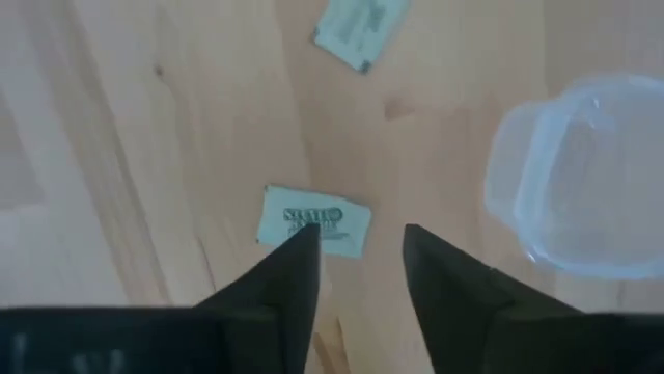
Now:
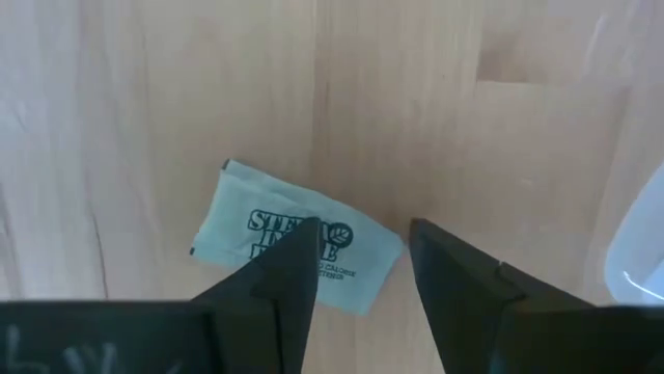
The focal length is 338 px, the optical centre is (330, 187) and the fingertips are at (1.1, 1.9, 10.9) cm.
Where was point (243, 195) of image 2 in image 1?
[278, 203]
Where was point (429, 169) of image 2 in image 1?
[373, 168]
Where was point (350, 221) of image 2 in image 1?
[339, 206]
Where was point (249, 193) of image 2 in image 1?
[281, 201]
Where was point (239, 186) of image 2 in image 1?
[275, 199]
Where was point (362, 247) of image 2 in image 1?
[349, 219]
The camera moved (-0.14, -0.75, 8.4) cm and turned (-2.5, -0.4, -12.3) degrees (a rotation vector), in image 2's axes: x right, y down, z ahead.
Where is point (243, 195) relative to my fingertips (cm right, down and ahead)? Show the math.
Same point in image 1: (278, 203)
Lens distortion: small
Corrected for the turn = (278, 203) rotated by (2.5, 0.4, 12.3) degrees = (280, 177)
Parallax in x = 280 - 243 = 37 px
Pixels from centre = 280 - 330 = -50 px
Depth = (focal length * move right - pixels from centre * move ahead) / parallax = (338 * (-0.14) - (-50) * 8.4) / 37 = (-47.32 - (-420)) / 37 = 372.68 / 37 = 10.1 cm
Right of the camera = (x - centre x) * depth / focal length = (243 - 330) * 10.1 / 338 = -2.6 cm
Down from the camera = (y - centre y) * depth / focal length = (195 - 187) * 10.1 / 338 = 0.2 cm
Offset = (right, down, depth) - fingertips = (-2.6, 0.2, 10.1) - (1.1, 1.9, 10.9) = (-3.7, -1.7, -0.8) cm
Between the fingers? maybe
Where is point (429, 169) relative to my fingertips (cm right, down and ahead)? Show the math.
Same point in image 1: (373, 168)
Lens distortion: small
Corrected for the turn = (373, 168) rotated by (2.5, 0.4, 12.3) degrees = (380, 163)
Parallax in x = 380 - 429 = -49 px
Pixels from centre = 380 - 330 = 50 px
Depth = (focal length * move right - pixels from centre * move ahead) / parallax = (338 * (-0.14) - 50 * 8.4) / (-49) = (-47.32 - 420) / (-49) = -467.32 / (-49) = 9.5 cm
Right of the camera = (x - centre x) * depth / focal length = (429 - 330) * 9.5 / 338 = 2.8 cm
Down from the camera = (y - centre y) * depth / focal length = (169 - 187) * 9.5 / 338 = -0.5 cm
Offset = (right, down, depth) - fingertips = (2.8, -0.5, 9.5) - (1.1, 1.9, 10.9) = (1.7, -2.4, -1.4) cm
Between the fingers? no
